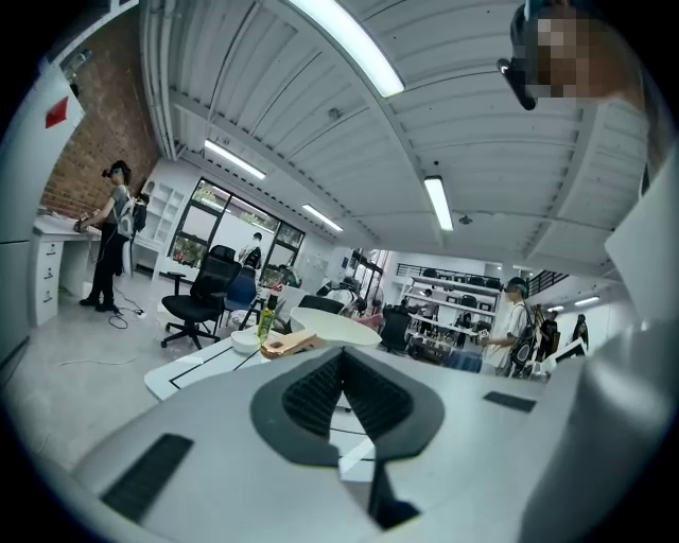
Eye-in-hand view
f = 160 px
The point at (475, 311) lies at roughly 2.43m from the camera.
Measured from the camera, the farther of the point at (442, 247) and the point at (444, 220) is the point at (442, 247).
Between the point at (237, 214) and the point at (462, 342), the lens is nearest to the point at (462, 342).
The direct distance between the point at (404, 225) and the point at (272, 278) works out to 3.84m.
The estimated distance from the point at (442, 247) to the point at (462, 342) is 2.20m.
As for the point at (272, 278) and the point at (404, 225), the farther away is the point at (272, 278).
